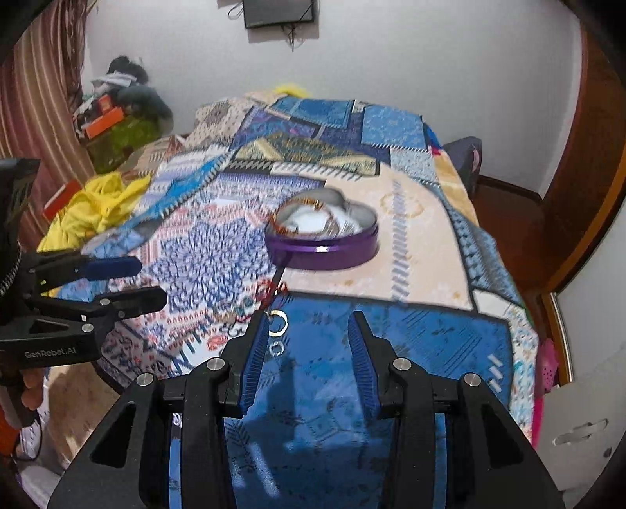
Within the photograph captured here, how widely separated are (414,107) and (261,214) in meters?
1.391

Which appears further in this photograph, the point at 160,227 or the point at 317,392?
the point at 160,227

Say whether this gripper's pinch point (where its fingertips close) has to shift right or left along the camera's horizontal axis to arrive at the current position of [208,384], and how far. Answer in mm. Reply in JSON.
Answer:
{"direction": "left", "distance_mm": 32}

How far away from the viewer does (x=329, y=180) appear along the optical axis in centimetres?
32.4

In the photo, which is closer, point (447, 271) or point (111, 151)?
point (447, 271)

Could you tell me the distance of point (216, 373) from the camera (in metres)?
0.071

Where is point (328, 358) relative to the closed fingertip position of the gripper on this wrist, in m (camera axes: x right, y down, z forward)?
(0.014, 0.028, 0.018)

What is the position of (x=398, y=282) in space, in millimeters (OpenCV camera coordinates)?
(75, 18, 182)

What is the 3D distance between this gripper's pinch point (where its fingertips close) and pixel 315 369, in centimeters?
3.7

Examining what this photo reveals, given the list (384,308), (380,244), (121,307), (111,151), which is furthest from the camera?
(111,151)

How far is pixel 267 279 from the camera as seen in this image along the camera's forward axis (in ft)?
0.680

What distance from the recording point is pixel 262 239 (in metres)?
0.249

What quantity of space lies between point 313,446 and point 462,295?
0.511 feet

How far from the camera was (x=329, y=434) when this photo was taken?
0.109m

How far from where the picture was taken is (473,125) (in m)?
1.082

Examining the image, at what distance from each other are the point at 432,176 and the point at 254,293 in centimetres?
52.5

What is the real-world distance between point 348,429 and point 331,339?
0.062 metres

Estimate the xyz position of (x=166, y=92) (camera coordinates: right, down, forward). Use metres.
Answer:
(-0.992, -1.186, 1.208)

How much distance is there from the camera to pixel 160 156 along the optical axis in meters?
0.880

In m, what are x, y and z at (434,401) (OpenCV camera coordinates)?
(0.043, 0.047, 0.061)

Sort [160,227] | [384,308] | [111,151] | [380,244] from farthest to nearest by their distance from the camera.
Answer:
[111,151] > [160,227] > [380,244] > [384,308]

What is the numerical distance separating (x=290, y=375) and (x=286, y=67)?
151.5cm

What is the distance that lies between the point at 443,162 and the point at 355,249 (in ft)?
1.766

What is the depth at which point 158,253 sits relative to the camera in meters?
0.226

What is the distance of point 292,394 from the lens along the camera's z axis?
0.132 m

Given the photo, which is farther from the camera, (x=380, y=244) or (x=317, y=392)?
(x=380, y=244)

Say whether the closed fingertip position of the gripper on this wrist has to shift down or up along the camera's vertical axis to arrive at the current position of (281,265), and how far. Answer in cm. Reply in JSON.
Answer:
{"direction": "up", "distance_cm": 3.1}
